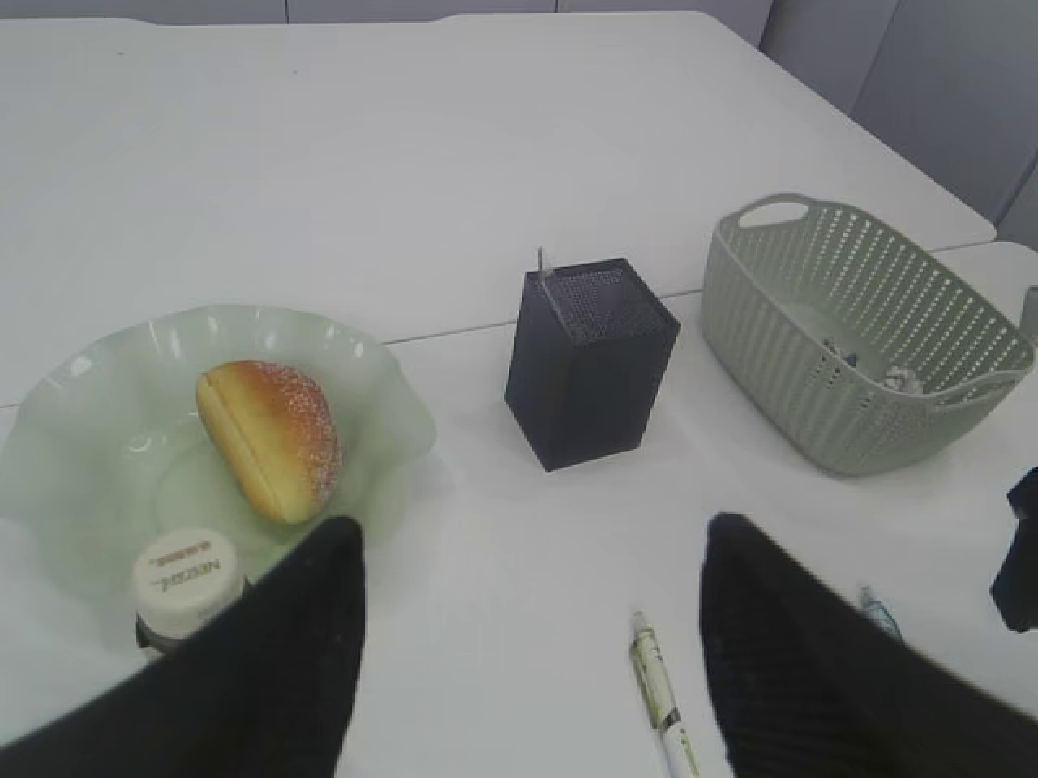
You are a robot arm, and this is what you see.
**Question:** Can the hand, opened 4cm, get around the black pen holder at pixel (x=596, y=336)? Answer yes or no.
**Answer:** No.

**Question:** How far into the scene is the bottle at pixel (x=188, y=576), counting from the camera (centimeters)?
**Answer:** Approx. 24.9cm.

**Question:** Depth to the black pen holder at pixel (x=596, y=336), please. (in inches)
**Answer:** Approx. 17.6in.

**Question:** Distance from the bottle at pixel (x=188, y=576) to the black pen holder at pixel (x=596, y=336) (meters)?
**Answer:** Approx. 0.258m.

